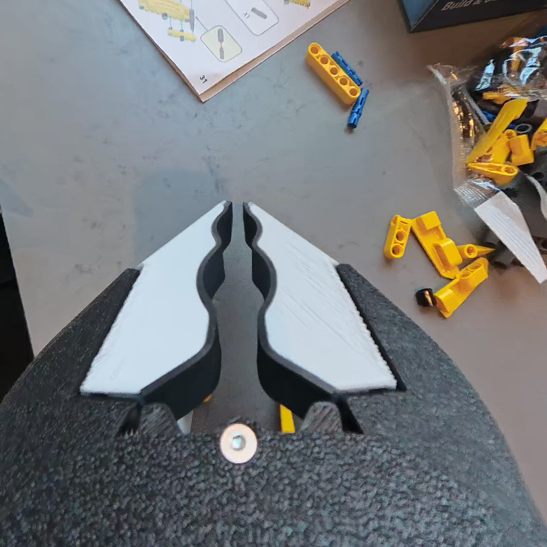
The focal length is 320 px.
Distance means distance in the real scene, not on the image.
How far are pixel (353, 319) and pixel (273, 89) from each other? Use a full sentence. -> A string stretched from pixel (353, 319) to pixel (273, 89) would measure 14.8 centimetres.
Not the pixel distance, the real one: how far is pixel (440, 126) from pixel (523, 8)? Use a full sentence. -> Going straight from pixel (440, 126) to pixel (523, 8) covers 9.4 centimetres.
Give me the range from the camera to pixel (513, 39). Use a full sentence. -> From where the picture was taken, pixel (513, 39) is about 18.5 centimetres away.
